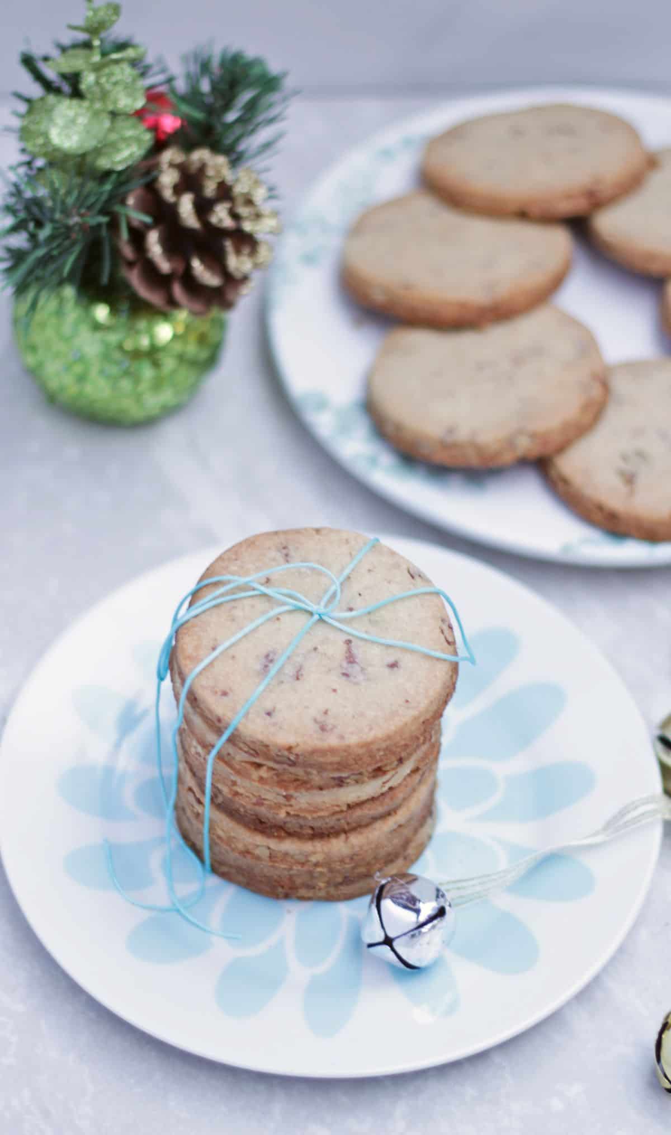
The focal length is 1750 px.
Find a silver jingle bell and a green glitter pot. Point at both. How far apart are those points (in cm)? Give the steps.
Silver jingle bell: pixel (407, 922), depth ≈ 41.1 cm
Green glitter pot: pixel (116, 353), depth ≈ 51.6 cm
Difference in the image plane ≈ 16.7 cm
Depth difference = 51.6 - 41.1 = 10.5 cm
Straight-line distance = sqrt(difference in the image plane^2 + depth difference^2) = sqrt(16.7^2 + 10.5^2) = 19.7 cm
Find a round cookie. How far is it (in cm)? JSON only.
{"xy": [327, 664], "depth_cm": 40.7}
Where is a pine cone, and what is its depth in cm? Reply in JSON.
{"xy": [197, 232], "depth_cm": 49.2}
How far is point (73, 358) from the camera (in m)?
0.517
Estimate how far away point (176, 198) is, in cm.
48.3
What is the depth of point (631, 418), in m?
0.537
